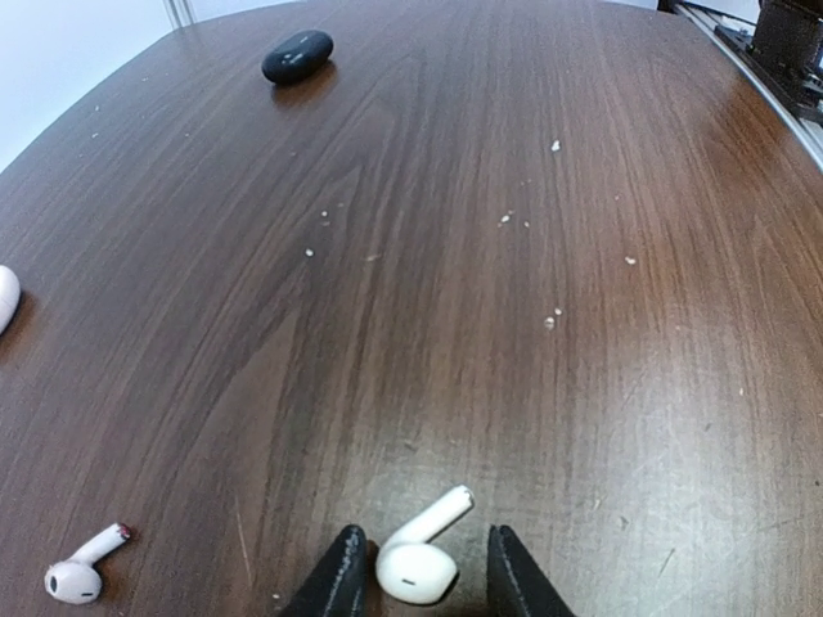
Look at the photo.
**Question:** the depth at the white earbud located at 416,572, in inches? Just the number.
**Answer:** 3

